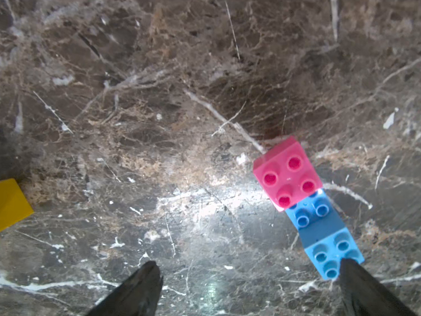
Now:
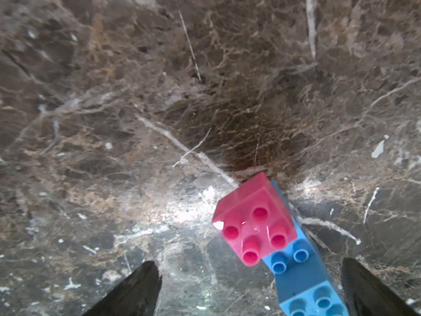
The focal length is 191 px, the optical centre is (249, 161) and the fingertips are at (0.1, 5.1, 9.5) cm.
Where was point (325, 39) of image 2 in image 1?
[346, 24]
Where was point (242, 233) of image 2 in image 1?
[278, 180]
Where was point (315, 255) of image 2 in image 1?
[334, 212]
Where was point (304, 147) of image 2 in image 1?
[325, 119]
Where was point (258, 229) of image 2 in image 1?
[290, 178]
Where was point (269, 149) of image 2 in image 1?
[295, 120]
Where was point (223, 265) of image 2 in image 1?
[249, 227]
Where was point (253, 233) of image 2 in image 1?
[286, 182]
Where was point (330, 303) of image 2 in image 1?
[348, 247]
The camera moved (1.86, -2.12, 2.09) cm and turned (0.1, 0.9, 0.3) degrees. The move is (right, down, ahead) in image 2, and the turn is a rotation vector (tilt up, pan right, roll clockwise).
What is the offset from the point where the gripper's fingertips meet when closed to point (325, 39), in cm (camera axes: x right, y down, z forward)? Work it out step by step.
In image 1: (346, 24)
Lens distortion: small
Without the rotation = (346, 24) rotated by (-0.1, -0.9, -0.3) degrees = (341, 25)
Shift in x = 341 - 325 = 16 px
Pixels from centre = 341 - 249 = 92 px
Depth = (focal length · move right - pixels from centre · move ahead) / shift = (191 · 1.86 - 92 · 2.09) / 16 = (355.26 - 192.28) / 16 = 162.98 / 16 = 10.2 cm
Right of the camera ≈ 4.1 cm
Down from the camera ≈ -6.1 cm
From the fingertips = (right, down, depth) - fingertips = (4.1, -6.1, 10.2) - (0.1, 5.1, 9.5) = (4.0, -11.2, 0.7) cm
Would closing now pinch that exact spot? no
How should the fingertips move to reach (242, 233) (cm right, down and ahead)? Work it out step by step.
In image 1: (278, 180)
Lens distortion: small
Without the rotation = (278, 180) rotated by (-0.1, -0.9, -0.3) degrees = (275, 180)
Shift in y = 180 - 233 = -53 px
Pixels from centre = 180 - 161 = 19 px
Depth = (focal length · move down - pixels from centre · move ahead) / shift = (191 · (-2.12) - 19 · 2.09) / (-53) = (-404.92 - 39.71) / (-53) = -444.63 / (-53) = 8.4 cm
Right of the camera ≈ -0.3 cm
Down from the camera ≈ 2.9 cm
From the fingertips = (right, down, depth) - fingertips = (-0.3, 2.9, 8.4) - (0.1, 5.1, 9.5) = (-0.4, -2.2, -1.1) cm
Would closing now pinch that exact spot? no
